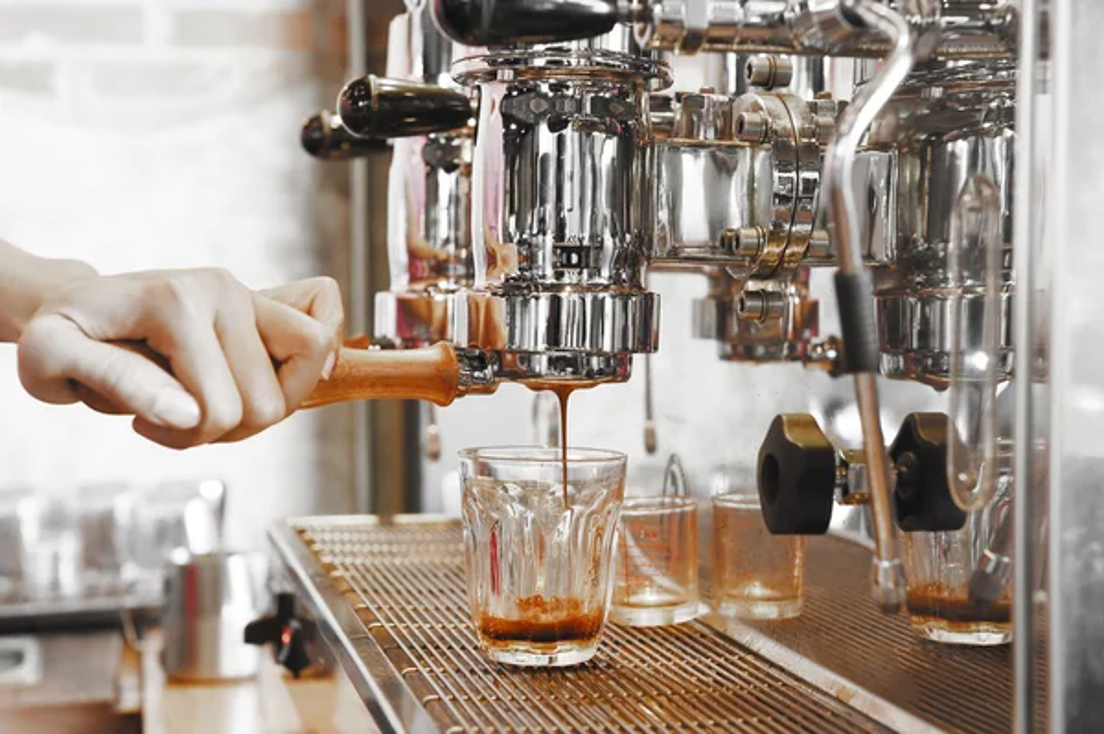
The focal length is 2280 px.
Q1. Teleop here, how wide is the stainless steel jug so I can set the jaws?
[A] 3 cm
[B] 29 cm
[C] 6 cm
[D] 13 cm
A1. C

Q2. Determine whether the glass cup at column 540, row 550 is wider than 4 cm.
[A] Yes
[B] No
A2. A

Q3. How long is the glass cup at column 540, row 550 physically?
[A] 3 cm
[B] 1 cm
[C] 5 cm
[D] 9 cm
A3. D

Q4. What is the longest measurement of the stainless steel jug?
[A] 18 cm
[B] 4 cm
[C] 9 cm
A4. C

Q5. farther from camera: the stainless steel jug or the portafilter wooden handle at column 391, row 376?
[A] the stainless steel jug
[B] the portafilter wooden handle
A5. A

